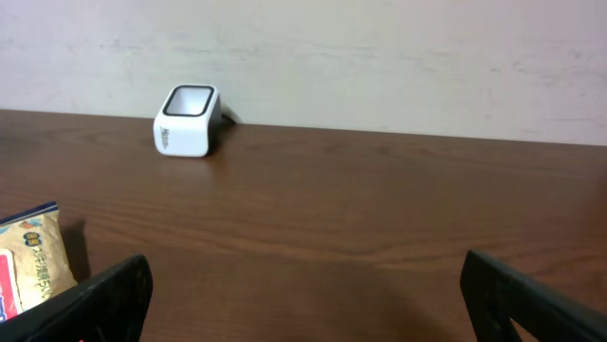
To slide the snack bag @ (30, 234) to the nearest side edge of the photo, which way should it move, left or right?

left

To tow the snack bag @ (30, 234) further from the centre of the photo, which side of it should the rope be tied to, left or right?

left

